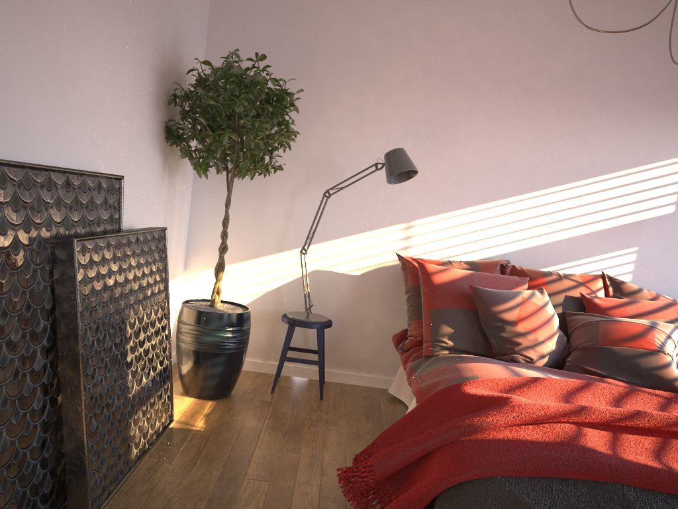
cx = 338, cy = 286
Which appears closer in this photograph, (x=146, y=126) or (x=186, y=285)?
(x=146, y=126)

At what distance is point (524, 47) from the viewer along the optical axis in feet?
12.7

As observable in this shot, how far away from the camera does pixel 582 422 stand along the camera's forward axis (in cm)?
219

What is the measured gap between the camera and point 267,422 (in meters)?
3.26

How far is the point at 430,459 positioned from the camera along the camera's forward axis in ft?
7.13

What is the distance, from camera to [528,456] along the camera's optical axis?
196 cm

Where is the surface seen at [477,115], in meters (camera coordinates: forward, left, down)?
(3.92, -0.93, -1.14)

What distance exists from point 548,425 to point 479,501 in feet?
1.44

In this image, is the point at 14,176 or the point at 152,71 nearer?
the point at 14,176

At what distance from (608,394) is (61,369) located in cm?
213

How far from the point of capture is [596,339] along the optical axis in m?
3.19

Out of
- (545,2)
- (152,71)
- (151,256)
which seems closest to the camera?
(151,256)

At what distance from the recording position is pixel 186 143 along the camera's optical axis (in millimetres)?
3405

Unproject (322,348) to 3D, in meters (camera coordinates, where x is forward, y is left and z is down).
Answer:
(3.73, 0.11, 0.40)

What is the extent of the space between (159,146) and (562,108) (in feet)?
8.55

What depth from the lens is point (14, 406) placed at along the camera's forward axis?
181 centimetres

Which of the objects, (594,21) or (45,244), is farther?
(594,21)

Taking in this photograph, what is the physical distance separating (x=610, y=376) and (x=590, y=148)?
1681 millimetres

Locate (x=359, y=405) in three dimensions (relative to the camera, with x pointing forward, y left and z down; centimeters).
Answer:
(375, -13, 76)

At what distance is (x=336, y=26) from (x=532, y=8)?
1.28m

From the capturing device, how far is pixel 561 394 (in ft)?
7.99

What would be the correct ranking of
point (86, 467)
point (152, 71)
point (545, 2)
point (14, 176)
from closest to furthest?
point (14, 176) < point (86, 467) < point (152, 71) < point (545, 2)

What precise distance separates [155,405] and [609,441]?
79.0 inches
